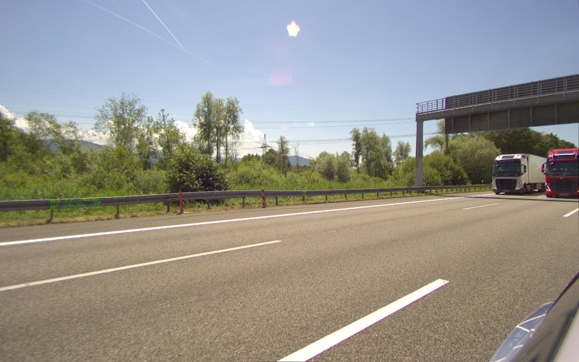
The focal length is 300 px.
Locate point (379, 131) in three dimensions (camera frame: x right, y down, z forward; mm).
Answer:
(22392, -10649, 71658)

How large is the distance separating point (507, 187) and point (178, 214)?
31.0 m

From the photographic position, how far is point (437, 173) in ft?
129

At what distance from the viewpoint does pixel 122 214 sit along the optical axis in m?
11.5

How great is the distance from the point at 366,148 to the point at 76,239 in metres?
72.9

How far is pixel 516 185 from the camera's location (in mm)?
28775

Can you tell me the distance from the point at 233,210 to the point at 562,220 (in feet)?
40.3

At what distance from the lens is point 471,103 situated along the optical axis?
27390 mm

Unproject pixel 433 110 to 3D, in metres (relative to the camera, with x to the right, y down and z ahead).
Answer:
(14.47, -6.26, 29.22)

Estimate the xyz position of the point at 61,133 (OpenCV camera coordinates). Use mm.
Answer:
(-28185, -5279, 37653)

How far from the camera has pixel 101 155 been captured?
26.4 m

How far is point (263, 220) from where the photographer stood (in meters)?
10.4

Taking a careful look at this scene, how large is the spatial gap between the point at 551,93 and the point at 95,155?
123ft

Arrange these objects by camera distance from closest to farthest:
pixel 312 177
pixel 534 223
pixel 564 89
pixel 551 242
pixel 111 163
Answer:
1. pixel 551 242
2. pixel 534 223
3. pixel 564 89
4. pixel 111 163
5. pixel 312 177

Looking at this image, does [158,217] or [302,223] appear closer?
[302,223]

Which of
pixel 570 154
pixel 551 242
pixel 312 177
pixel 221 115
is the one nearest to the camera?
pixel 551 242

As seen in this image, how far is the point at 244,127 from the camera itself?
42.6 m

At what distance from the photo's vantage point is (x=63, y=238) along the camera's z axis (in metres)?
7.29

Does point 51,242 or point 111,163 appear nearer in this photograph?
point 51,242

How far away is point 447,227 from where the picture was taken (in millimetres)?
9002

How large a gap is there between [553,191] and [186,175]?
2874 cm

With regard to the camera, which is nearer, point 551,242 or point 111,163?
point 551,242

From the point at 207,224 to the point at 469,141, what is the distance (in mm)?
57702
